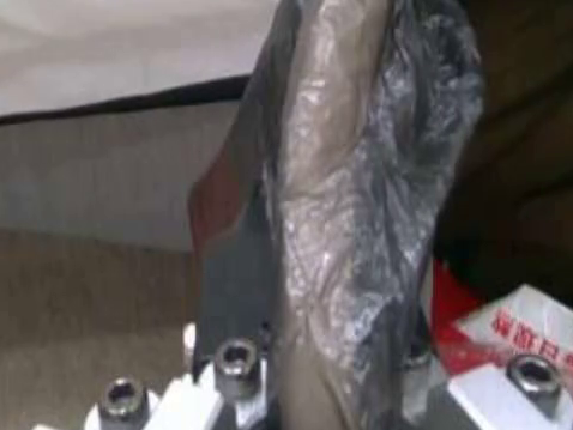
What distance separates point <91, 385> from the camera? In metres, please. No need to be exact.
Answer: Around 0.52 metres
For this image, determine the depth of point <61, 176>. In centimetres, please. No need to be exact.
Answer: Around 51 centimetres
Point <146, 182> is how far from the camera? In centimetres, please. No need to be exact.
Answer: Around 52 centimetres
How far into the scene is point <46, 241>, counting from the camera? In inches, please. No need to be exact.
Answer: Around 23 inches
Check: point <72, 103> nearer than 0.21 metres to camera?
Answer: No
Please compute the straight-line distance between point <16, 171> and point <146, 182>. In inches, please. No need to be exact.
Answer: Around 5 inches
